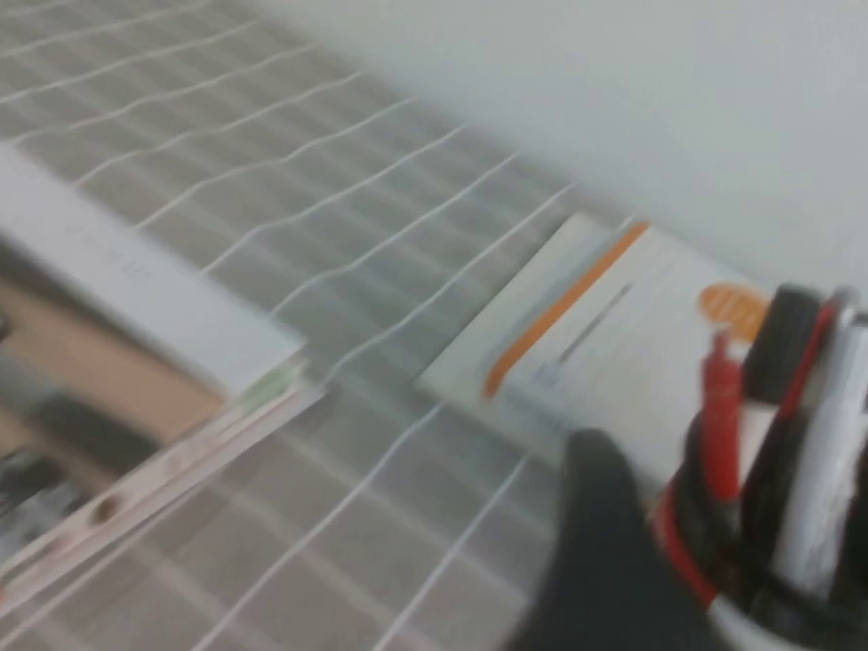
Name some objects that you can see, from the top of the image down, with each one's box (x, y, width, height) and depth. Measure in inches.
1. open cardboard box: [0, 146, 320, 466]; 13.1 in
2. white box: [0, 146, 321, 464]; 14.2 in
3. white box: [420, 216, 348, 276]; 17.4 in
4. black plastic part: [743, 285, 79, 119]; 10.8 in
5. red pen: [701, 331, 41, 194]; 10.4 in
6. black plastic part: [673, 419, 195, 232]; 9.9 in

